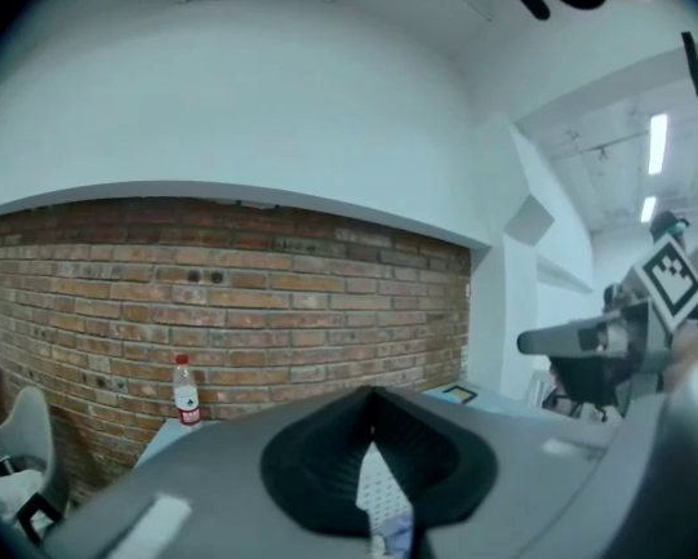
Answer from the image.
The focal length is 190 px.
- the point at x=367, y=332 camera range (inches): 26.4
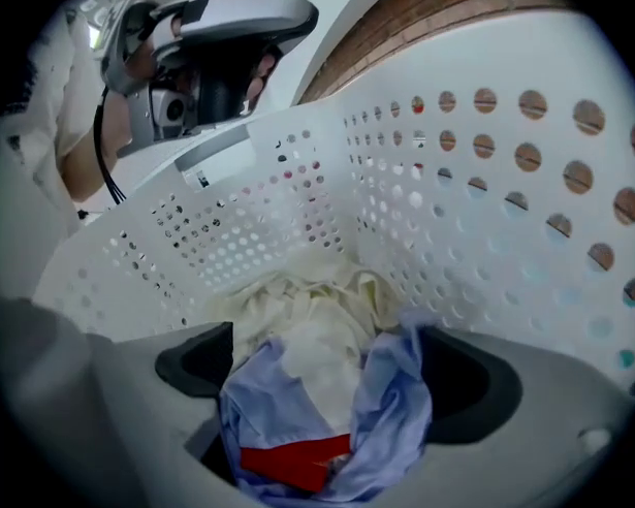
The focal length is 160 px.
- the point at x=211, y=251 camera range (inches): 6.8
